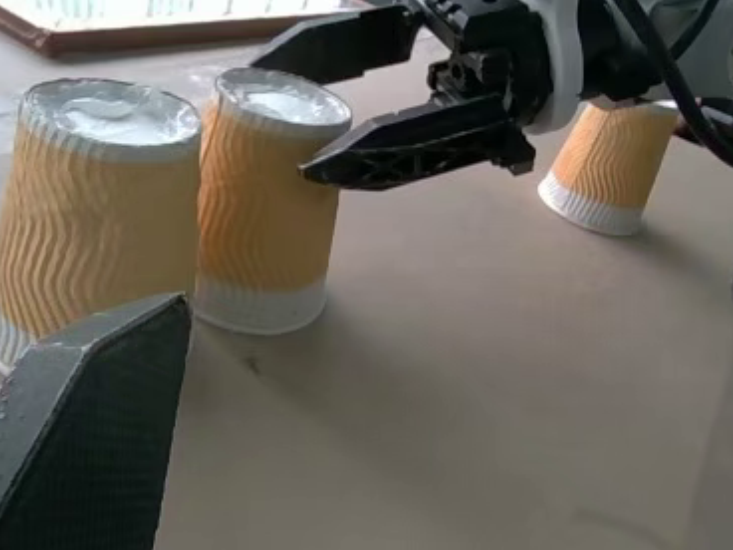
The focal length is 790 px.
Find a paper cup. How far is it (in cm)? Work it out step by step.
Position in the image: (98, 226)
Edge pixels: (1, 215), (193, 252)
Apparent size = sqrt((193 - 1)**2 + (252 - 215)**2) = 196 px
True size ~ 5.9 cm
Depth = focal length * true size / apparent size = 790 * 5.9 / 196 = 23.8 cm
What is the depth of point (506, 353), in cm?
34.6
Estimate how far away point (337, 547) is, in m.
0.228
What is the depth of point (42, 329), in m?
0.243
